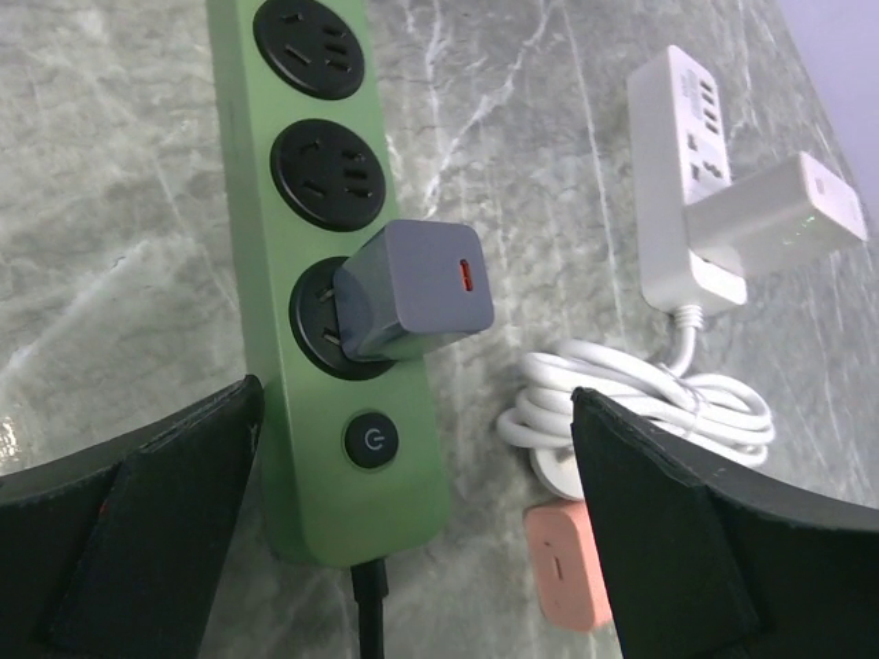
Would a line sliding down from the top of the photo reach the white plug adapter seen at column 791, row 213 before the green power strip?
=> yes
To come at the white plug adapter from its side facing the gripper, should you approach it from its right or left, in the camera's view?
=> left
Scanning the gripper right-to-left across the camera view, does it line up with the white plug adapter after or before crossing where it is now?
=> before
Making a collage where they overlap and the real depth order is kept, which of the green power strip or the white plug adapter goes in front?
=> the green power strip
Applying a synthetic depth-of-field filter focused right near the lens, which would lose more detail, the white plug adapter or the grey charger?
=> the white plug adapter
